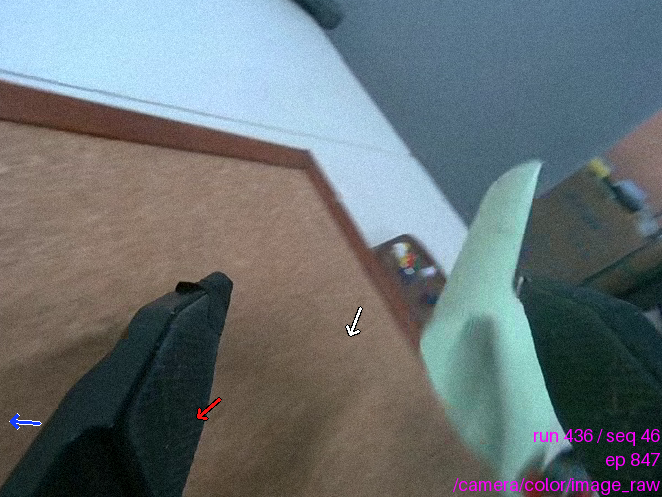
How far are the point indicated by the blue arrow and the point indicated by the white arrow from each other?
13.9 cm
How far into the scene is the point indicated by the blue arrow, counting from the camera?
9.7 cm
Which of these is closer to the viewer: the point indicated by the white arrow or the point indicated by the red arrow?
The point indicated by the red arrow
